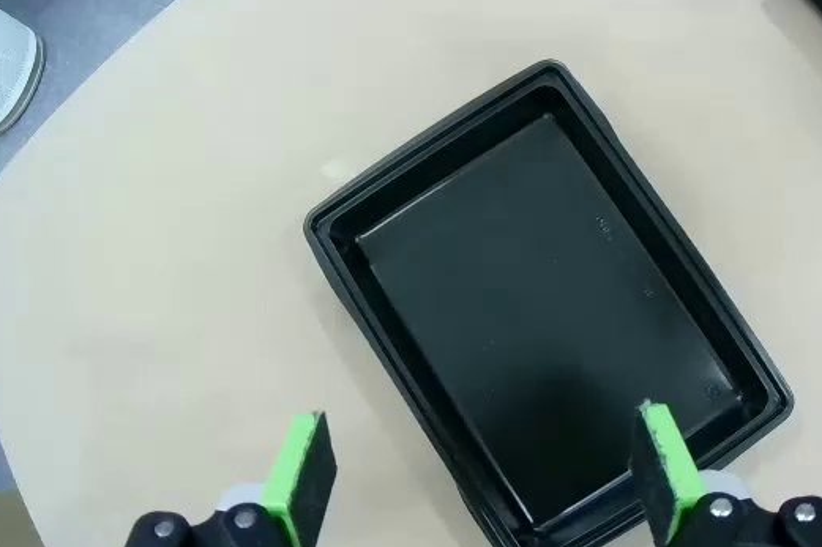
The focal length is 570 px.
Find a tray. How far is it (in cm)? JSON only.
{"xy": [516, 273], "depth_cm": 26.1}
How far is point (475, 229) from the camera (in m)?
0.266
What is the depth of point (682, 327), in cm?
24.7
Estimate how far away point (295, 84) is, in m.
0.295
